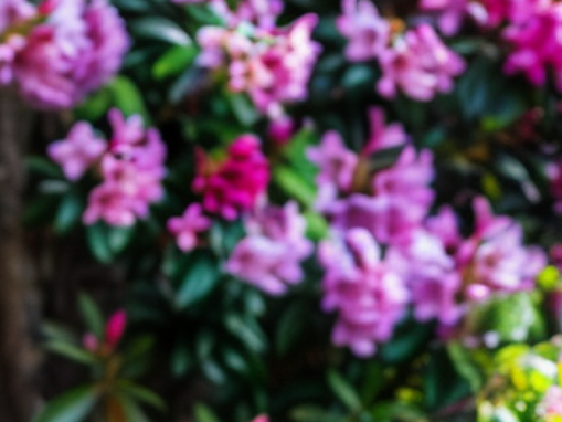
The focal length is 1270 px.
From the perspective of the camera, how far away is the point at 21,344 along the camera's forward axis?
94.9 inches

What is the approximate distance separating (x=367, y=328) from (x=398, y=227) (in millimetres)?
184

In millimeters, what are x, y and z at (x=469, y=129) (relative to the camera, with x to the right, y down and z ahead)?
(364, -158, 2483)

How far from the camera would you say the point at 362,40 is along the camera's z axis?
7.21 ft

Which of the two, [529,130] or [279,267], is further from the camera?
[529,130]

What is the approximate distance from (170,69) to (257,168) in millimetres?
218

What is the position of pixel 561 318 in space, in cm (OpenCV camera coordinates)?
(50, 19, 233)

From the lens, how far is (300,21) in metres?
2.06

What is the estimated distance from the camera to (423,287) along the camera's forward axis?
2.17 m

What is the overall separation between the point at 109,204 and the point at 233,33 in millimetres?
344

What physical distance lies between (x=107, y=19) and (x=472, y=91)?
26.1 inches

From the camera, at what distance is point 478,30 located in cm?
234

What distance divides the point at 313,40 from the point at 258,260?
0.49 meters

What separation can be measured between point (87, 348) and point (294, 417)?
39 centimetres

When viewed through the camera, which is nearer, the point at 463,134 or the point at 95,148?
the point at 95,148

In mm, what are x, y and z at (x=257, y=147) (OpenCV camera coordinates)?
(-39, -107, 2132)

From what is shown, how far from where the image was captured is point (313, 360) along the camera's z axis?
8.18ft

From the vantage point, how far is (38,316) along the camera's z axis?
2.43 meters

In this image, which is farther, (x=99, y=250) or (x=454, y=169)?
(x=454, y=169)

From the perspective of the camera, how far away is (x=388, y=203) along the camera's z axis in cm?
221

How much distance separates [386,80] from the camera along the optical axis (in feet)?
7.23
